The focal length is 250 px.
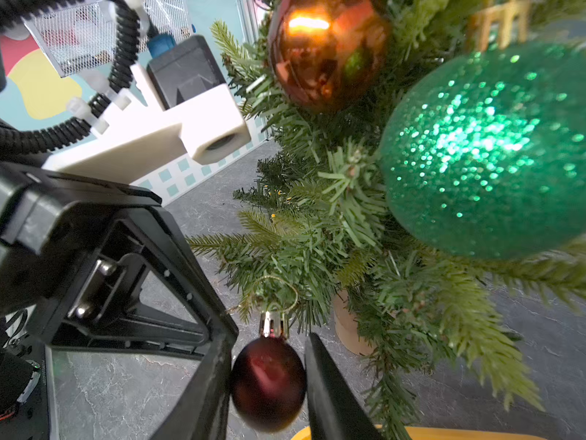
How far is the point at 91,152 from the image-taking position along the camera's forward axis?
10.0cm

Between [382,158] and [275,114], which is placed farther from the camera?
[275,114]

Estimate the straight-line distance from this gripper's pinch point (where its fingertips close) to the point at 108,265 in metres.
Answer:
0.081

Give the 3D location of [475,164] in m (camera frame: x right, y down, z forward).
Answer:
(0.044, -0.013, 0.065)

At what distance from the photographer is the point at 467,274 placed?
5.07 inches

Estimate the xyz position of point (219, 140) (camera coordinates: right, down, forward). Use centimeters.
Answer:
(-3.8, -3.8, 12.2)

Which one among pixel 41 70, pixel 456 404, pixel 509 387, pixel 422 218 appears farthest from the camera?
pixel 41 70

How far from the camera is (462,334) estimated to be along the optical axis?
0.115m

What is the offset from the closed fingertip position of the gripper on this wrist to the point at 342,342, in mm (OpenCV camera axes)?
(71, 100, 236)

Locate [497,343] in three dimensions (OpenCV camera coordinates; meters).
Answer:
(0.080, 0.045, 0.106)

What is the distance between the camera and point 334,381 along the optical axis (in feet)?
0.222

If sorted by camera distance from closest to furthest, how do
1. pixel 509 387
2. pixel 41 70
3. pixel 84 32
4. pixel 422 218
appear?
pixel 422 218
pixel 509 387
pixel 84 32
pixel 41 70

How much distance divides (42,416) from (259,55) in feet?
1.605

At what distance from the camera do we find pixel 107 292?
0.111 m

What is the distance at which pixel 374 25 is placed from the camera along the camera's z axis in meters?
0.086

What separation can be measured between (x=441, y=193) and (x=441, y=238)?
0.045 feet

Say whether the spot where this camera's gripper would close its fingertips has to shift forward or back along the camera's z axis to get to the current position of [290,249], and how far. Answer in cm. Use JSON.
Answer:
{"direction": "forward", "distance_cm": 4.9}

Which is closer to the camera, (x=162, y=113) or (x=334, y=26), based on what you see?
(x=334, y=26)

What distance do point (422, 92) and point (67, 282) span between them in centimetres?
15.1

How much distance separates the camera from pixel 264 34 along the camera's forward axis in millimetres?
110

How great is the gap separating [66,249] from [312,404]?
0.105 meters

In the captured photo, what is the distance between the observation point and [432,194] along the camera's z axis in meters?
0.072

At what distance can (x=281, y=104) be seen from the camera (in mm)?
122

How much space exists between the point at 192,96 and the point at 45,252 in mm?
83

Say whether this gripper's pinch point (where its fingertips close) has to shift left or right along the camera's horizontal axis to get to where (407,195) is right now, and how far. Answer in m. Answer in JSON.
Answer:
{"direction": "right", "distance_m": 0.043}

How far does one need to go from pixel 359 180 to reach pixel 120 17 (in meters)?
0.121

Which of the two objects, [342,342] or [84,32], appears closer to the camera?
[342,342]
